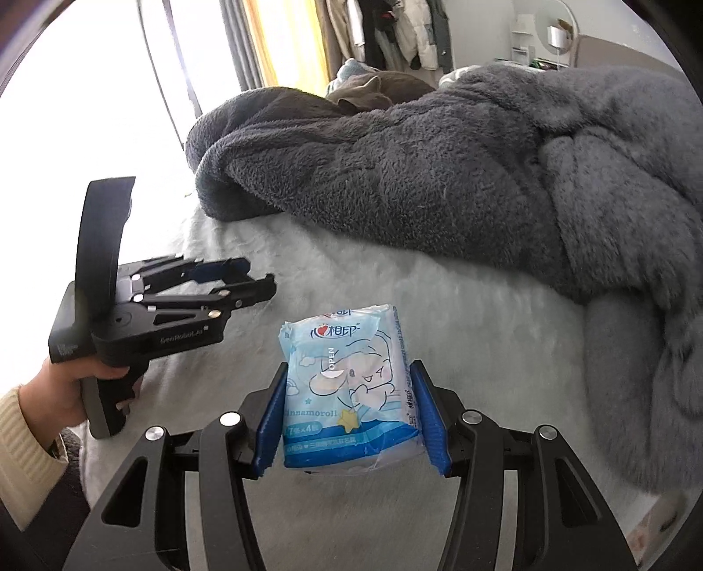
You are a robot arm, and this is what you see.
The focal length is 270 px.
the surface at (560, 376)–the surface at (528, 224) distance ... 0.12 metres
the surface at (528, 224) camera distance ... 0.18 metres
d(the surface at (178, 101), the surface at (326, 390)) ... 2.60 metres
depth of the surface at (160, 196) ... 1.53 metres
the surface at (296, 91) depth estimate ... 0.32 metres
